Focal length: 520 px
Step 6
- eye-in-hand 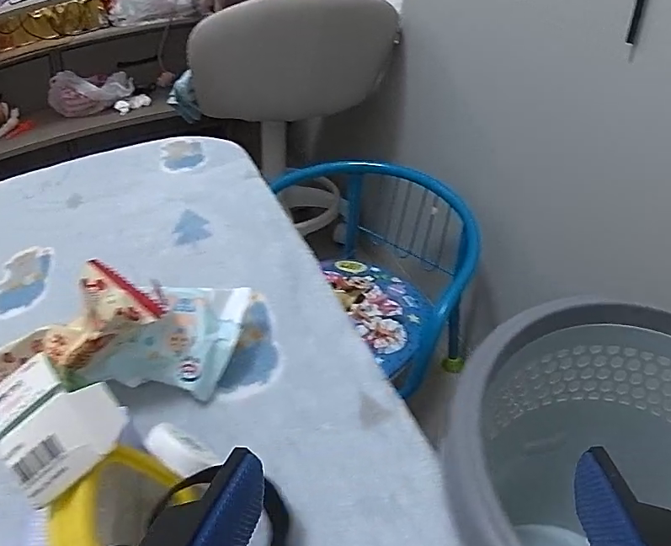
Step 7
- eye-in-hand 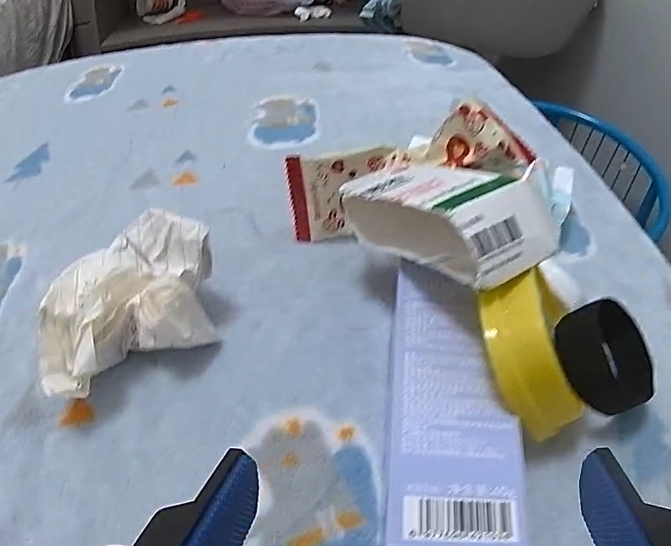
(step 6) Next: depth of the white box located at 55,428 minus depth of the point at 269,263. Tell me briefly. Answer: Just about -21.7 centimeters.
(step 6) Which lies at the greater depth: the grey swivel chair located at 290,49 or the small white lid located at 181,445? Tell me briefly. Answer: That would be the grey swivel chair.
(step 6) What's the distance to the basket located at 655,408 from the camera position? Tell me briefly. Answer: The depth is 33.4 centimeters.
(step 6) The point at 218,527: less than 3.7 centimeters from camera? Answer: no
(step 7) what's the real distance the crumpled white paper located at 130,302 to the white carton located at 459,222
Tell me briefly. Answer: roughly 13.0 centimeters
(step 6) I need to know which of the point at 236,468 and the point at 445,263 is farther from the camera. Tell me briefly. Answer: It's the point at 445,263.
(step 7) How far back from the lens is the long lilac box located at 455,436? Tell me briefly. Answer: I'd estimate 15.4 centimeters.
